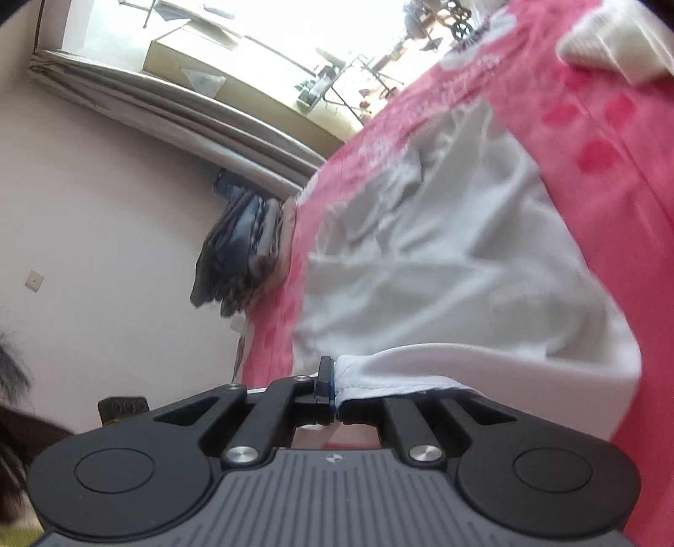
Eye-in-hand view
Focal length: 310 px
**Question:** The spot at (320, 250) — depth?
**Answer:** roughly 0.56 m

**Question:** The white garment located at (455, 269) — depth?
**Answer:** roughly 0.27 m

**Question:** The spot at (80, 257) — depth?
**Answer:** roughly 1.07 m

**Question:** The spot at (253, 122) — depth?
**Answer:** roughly 1.51 m

**Question:** The spot at (365, 120) — depth?
**Answer:** roughly 2.04 m

**Question:** The spot at (251, 93) — depth?
**Answer:** roughly 1.62 m

**Question:** How far is the white garment located at (455, 269) from the spot at (253, 122)?
**Answer:** roughly 1.62 m

